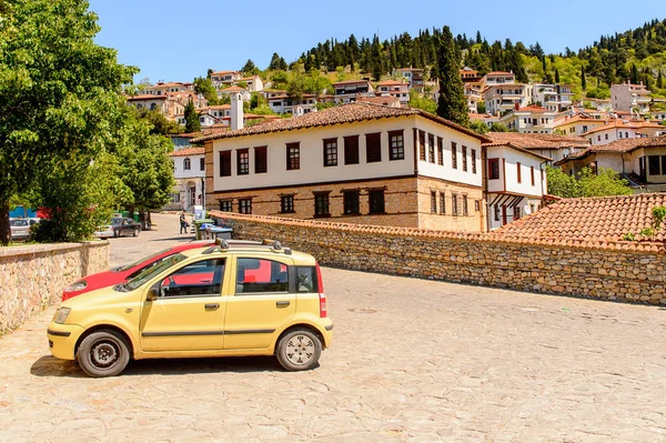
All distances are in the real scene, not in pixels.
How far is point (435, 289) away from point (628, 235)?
23.2 ft

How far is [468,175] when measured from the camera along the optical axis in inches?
1359

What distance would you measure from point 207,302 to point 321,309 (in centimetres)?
157

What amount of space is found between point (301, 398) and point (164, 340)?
1999 mm

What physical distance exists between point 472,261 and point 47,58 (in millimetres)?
14072

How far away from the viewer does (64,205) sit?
643 inches

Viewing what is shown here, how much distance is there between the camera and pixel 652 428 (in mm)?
5547

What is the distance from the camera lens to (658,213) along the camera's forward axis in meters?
18.9

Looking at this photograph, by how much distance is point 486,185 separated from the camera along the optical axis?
37.9 m

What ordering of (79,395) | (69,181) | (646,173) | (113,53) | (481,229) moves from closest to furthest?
1. (79,395)
2. (113,53)
3. (69,181)
4. (481,229)
5. (646,173)

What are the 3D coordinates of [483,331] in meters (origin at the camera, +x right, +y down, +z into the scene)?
(3.06, 2.24, 11.06)

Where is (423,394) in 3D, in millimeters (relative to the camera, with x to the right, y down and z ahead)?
(1106, 2116, 6637)

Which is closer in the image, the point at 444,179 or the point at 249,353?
the point at 249,353

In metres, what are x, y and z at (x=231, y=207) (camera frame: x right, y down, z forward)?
(-6.26, -0.89, 33.50)

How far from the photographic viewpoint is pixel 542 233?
72.6 feet

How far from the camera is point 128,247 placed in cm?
2914

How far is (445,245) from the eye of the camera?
19.5 meters

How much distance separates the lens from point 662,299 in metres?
15.9

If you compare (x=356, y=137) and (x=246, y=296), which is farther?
(x=356, y=137)

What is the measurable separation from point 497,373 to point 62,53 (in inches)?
468

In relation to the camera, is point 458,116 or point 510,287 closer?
point 510,287

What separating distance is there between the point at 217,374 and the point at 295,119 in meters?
27.3

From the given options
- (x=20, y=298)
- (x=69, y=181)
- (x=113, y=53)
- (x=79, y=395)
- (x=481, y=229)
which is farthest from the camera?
(x=481, y=229)
